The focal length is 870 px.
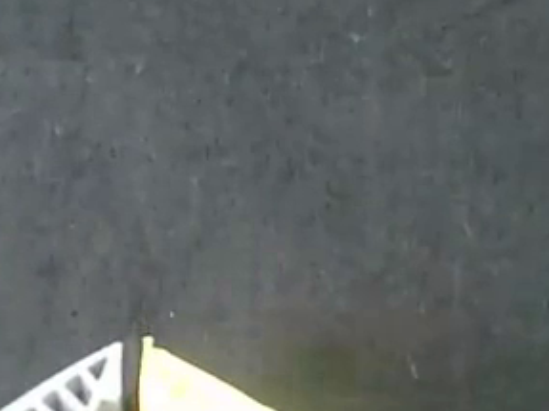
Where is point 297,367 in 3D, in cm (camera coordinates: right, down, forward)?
(0.4, 3.1, 16.7)

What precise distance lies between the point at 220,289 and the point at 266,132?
0.036m

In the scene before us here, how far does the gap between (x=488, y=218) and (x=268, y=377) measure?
0.178ft

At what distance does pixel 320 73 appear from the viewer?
7.52 inches

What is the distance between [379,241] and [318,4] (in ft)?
0.189

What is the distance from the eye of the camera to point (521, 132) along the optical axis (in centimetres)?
18.6

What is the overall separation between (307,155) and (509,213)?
4.2cm

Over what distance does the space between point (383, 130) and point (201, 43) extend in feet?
0.148

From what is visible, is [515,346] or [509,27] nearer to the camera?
[515,346]

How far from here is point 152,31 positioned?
7.71 inches

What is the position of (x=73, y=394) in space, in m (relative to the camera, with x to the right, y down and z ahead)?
(-0.026, 0.025, 0.112)

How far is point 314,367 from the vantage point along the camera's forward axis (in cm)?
16.7

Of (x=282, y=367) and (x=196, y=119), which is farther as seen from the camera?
(x=196, y=119)

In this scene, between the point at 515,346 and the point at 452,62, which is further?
the point at 452,62

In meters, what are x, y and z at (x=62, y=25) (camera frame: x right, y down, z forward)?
(-0.049, -0.042, 0.197)

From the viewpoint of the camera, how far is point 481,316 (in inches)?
6.73

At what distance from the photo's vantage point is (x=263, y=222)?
7.01 inches

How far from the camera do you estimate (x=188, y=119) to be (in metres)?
0.187

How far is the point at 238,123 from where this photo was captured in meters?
0.187

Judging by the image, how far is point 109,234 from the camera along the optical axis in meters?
0.177

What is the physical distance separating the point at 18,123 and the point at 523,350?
4.47 inches
